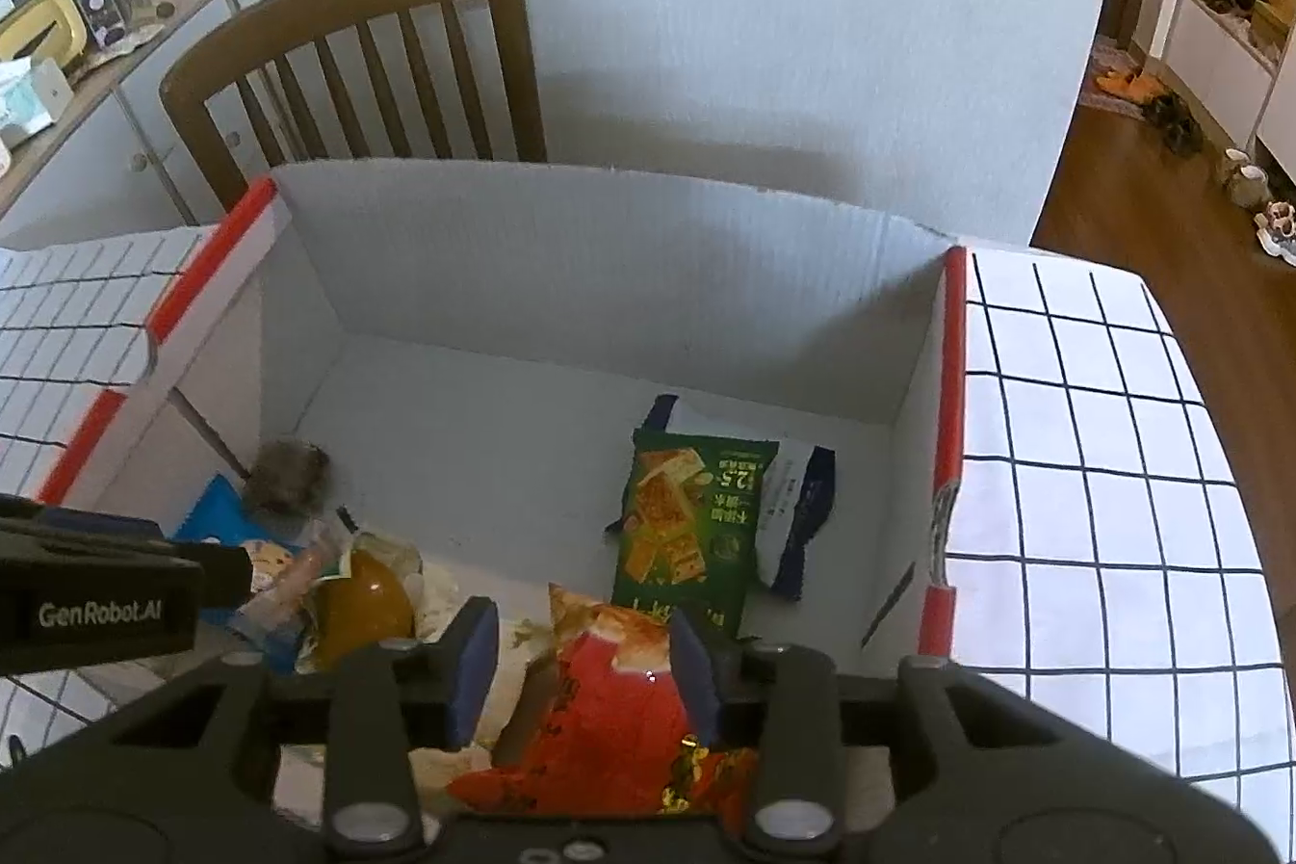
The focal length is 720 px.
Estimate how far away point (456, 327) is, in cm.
32.7
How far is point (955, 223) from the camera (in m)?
1.084
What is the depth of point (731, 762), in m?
0.178
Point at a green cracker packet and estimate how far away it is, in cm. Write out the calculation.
Pixel: (694, 489)
Endpoints: (624, 516), (754, 539)
Apparent size = √((754 − 624)² + (539 − 516)²) = 132 px
Physical size ≈ 4.7 cm
Distance = focal length × physical size ÷ apparent size = 720 × 4.7 ÷ 132 = 25.6 cm
